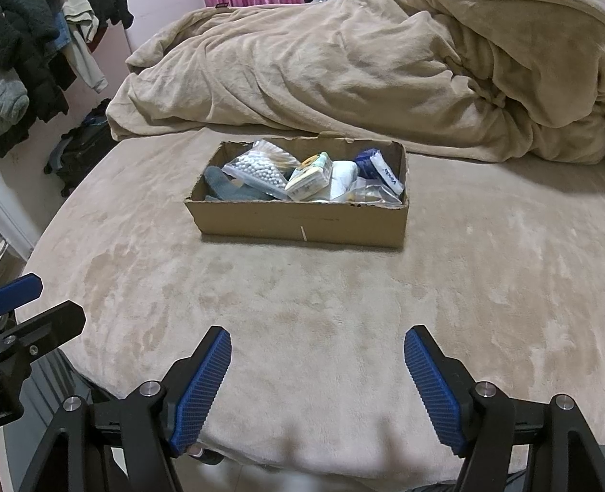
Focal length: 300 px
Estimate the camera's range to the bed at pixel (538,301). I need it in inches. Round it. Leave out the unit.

10

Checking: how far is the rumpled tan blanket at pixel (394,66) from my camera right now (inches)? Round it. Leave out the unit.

14

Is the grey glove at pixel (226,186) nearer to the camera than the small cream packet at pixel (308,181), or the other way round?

small cream packet

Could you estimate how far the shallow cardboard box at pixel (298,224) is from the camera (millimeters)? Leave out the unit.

321

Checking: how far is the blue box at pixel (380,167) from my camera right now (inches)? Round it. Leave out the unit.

12

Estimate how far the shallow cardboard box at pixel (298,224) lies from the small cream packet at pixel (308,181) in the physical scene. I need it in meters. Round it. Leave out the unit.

0.05

